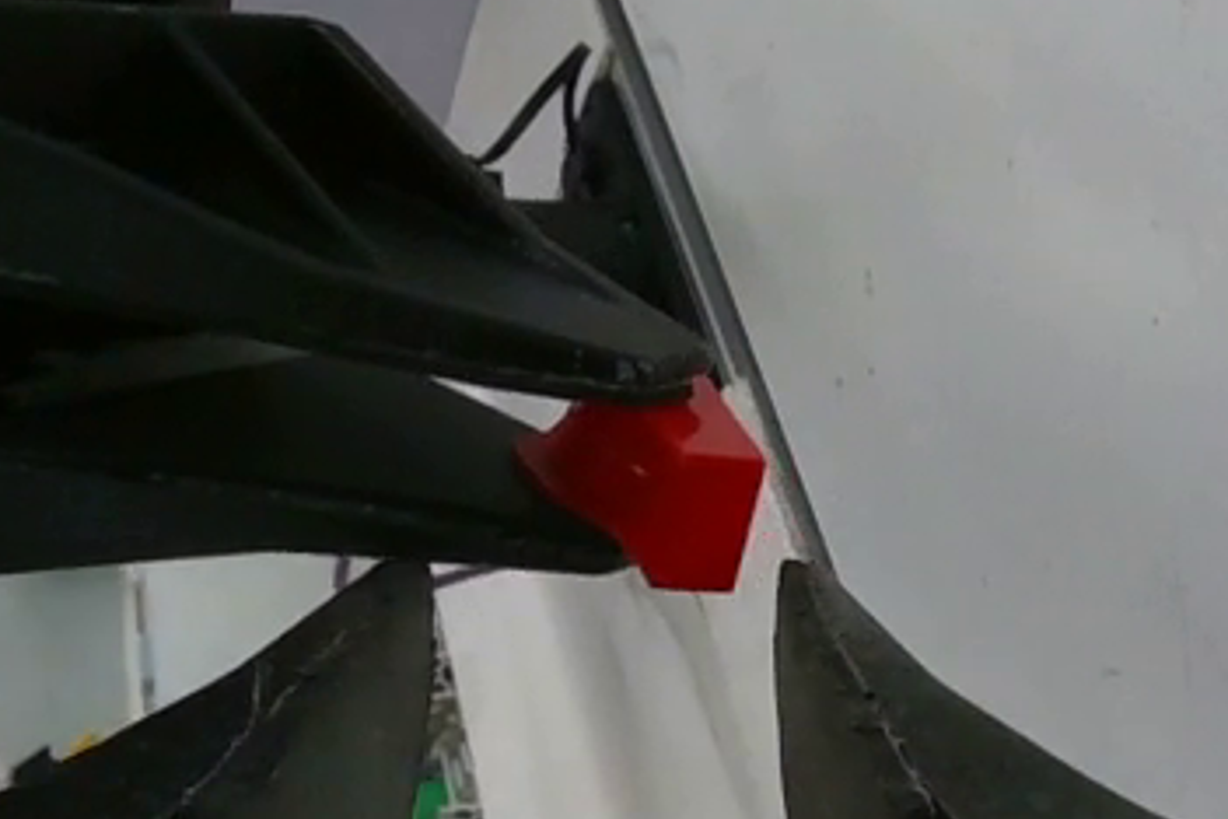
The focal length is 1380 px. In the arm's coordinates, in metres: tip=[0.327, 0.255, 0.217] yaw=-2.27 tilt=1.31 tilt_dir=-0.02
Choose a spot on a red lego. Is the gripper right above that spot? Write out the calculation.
Red lego: at (676, 474)
Going straight down, the gripper lands: right of the image
Gap right in the image ≈ 0.009 m (measured in the arm's xy plane; from this camera angle, the point appears left of the landing spot)
Gap up in the image ≈ 0.013 m
Image right, in the arm's axes = (cos(yaw), sin(yaw)) = (cos(-2.27), sin(-2.27)) = (-0.644, -0.765)
Image up, in the arm's axes = (-sin(yaw), cos(yaw)) = (0.765, -0.644)
Move = gap right × image right + gap up × image up = 0.009 × (-0.644, -0.765) + 0.013 × (0.765, -0.644) = (0.004, -0.015) m
New position = tip + move = (0.327, 0.255) + (0.004, -0.015) = (0.331, 0.240) m
Length of the move = √(0.004² + (-0.015)²) = 0.016 m
Lined up (within 0.02 m)? 0.016 < 0.02, so yes
